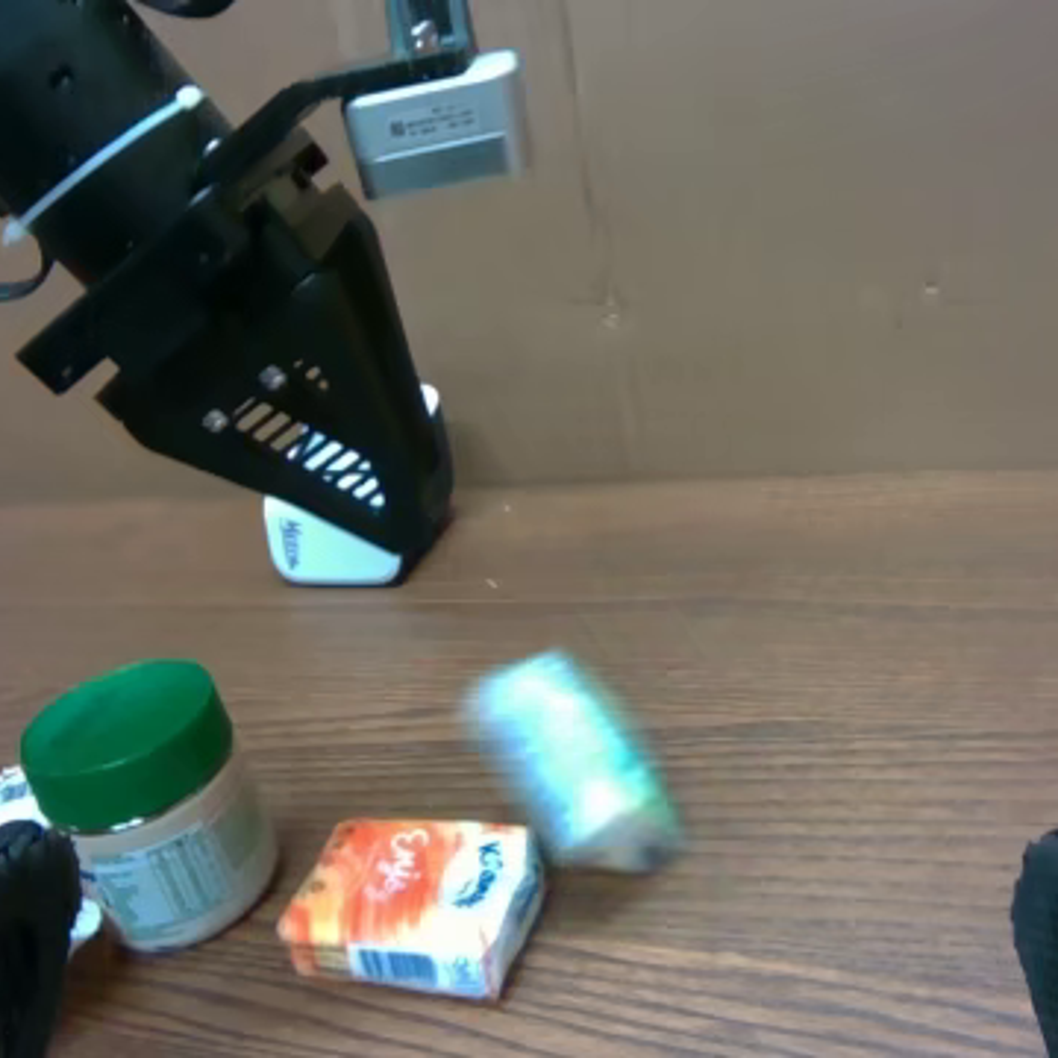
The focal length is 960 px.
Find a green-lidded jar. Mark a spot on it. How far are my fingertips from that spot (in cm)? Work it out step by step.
Where the fingertips would meet: at (562, 875), depth ≈ 9.5 cm
Green-lidded jar: at (139, 777), depth ≈ 30.6 cm
Forward = object depth - fingertip depth = 30.6 - 9.5 = 21.1 cm
Right of the fingertips ≈ -13.7 cm
Down from the fingertips ≈ 4.7 cm
Distance = sqrt(forward^2 + right^2 + down^2) = sqrt(21.1^2 + (-13.7)^2 + 4.7^2) = 25.6 cm
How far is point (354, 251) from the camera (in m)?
0.258
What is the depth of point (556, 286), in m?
0.617
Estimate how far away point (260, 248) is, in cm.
22.0
